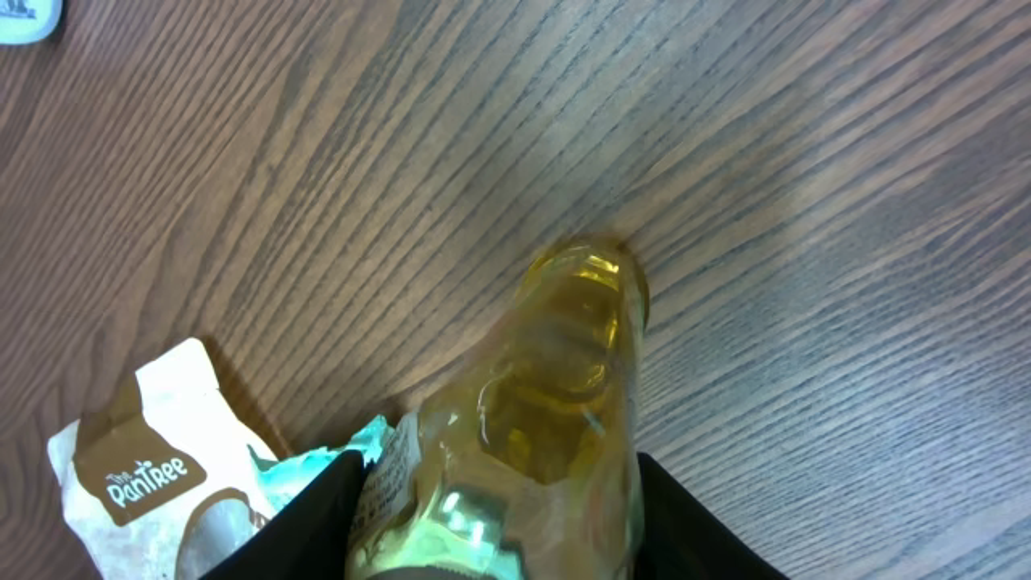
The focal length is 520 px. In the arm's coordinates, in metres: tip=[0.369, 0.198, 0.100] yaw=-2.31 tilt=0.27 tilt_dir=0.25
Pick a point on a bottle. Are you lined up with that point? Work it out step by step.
Bottle: at (503, 488)
Spot straight below the gripper: (577, 304)
Gap right in the picture ≈ 0.004 m
Gap up in the picture ≈ 0.015 m, ignoring height (the point only appears below the landing spot because of the viewpoint)
Picture right, in the arm's axes = (cos(yaw), sin(yaw)) = (cos(-2.31), sin(-2.31)) = (-0.674, -0.739)
Picture up, in the arm's axes = (-sin(yaw), cos(yaw)) = (0.739, -0.674)
Move = gap right × picture right + gap up × picture up = 0.004 × (-0.674, -0.739) + 0.015 × (0.739, -0.674) = (0.008, -0.013) m
Target = tip + move = (0.369, 0.198) + (0.008, -0.013) = (0.377, 0.185) m
Distance to move = √(0.008² + (-0.013)²) = 0.015 m
Lined up (within 0.02 m)? 0.015 < 0.02, so yes
